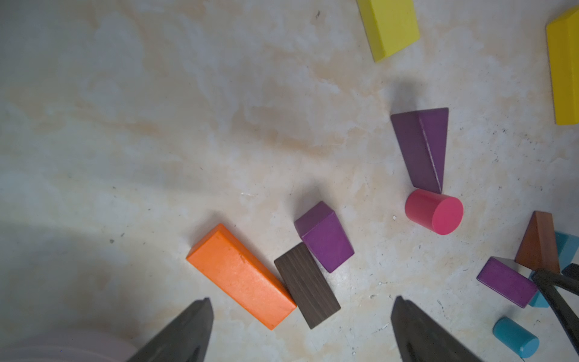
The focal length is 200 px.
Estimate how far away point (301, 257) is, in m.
0.168
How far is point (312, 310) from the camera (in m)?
0.166
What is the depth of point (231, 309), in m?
0.170
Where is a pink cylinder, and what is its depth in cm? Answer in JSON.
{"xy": [435, 210], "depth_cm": 15.6}
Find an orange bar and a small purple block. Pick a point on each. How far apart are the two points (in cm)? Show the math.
Orange bar: at (218, 255), depth ≈ 14.2 cm
Small purple block: at (318, 227), depth ≈ 14.3 cm
Difference across the image ≈ 7.3 cm
Depth difference = 14.3 - 14.2 = 0.1 cm
Distance = √(difference across the image² + depth difference²) = √(7.3² + 0.1²) = 7.3 cm
